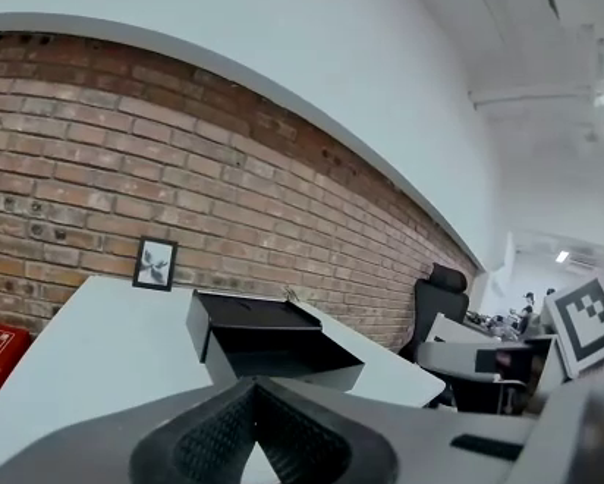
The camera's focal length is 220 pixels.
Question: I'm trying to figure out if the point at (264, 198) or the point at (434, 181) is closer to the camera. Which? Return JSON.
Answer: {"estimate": "point at (264, 198)"}

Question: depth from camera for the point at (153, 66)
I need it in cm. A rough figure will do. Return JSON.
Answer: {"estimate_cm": 48}

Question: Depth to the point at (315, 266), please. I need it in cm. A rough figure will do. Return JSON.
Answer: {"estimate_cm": 93}

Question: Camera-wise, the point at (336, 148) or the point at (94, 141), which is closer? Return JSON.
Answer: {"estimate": "point at (94, 141)"}

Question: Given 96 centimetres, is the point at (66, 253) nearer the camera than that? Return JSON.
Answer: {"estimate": true}

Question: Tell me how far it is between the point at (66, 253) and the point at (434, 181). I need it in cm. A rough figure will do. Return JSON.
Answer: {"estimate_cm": 170}

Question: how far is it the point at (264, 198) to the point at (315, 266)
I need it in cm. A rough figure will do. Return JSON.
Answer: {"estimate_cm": 36}

